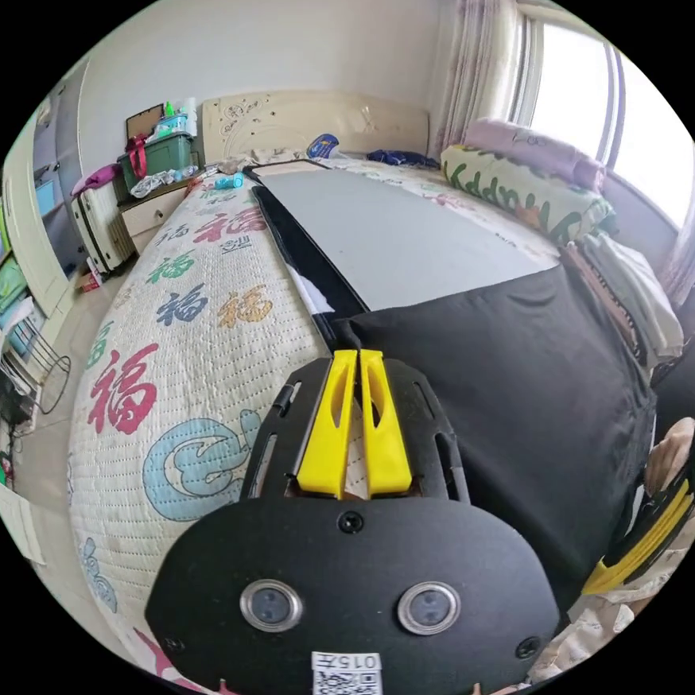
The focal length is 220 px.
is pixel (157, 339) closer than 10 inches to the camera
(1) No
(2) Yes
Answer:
1
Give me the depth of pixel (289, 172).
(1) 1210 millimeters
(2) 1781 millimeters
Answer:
2
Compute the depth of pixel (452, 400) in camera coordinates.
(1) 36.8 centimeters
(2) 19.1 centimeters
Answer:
1
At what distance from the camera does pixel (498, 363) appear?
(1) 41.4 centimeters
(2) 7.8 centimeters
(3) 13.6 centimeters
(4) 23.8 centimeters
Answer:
1
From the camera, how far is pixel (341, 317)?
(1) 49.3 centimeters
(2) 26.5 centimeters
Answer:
1
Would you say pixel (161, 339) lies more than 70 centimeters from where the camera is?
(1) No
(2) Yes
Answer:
1
